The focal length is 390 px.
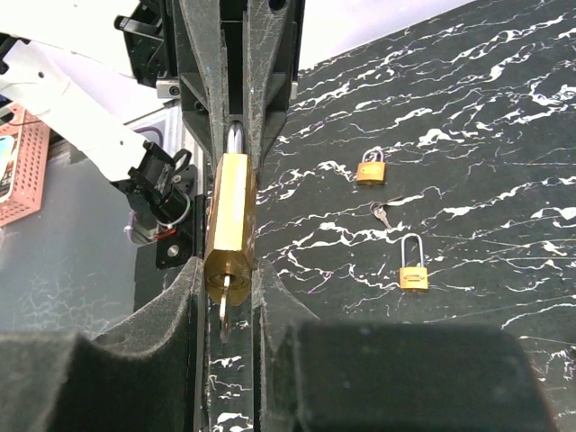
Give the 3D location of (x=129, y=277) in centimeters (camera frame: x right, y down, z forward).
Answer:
(-26.2, 10.1, 61.8)

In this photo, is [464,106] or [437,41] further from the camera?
[437,41]

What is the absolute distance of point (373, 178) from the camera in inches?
21.60

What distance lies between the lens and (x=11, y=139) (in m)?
0.875

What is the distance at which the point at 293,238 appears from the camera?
552 mm

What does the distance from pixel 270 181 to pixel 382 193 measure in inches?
6.94

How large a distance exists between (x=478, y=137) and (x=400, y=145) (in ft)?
0.324

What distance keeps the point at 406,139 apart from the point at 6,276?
2.565 feet

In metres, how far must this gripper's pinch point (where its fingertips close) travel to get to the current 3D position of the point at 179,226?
0.504

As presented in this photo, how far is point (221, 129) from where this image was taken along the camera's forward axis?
160mm

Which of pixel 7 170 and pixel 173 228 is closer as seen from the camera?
pixel 173 228

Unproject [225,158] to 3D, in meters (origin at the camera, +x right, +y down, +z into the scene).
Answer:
(-0.023, -0.021, 0.143)

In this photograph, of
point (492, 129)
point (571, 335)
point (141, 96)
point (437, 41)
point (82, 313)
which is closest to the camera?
point (571, 335)

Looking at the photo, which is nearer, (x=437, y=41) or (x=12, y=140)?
(x=437, y=41)

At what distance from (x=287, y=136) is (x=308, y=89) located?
0.355 ft

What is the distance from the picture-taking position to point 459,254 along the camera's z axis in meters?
0.469

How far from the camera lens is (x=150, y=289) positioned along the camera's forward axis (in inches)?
23.12

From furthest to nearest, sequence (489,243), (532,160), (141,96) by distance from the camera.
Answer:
(141,96) > (532,160) > (489,243)

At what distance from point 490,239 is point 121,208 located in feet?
1.970

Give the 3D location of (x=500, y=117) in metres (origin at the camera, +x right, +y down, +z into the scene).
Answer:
(0.283, -0.132, 0.549)

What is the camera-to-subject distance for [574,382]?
1.227 feet

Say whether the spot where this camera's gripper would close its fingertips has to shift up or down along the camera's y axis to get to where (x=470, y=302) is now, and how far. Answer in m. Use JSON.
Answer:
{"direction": "down", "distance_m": 0.075}

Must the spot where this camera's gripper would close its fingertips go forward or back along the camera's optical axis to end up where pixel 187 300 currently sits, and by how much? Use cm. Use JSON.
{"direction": "back", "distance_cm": 4.9}

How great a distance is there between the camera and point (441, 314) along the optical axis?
440mm

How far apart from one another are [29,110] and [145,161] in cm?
15.4

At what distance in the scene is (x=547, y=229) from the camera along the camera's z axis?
45.4cm

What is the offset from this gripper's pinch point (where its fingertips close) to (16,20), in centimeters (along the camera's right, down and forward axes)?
(-21.2, -18.8, 16.6)
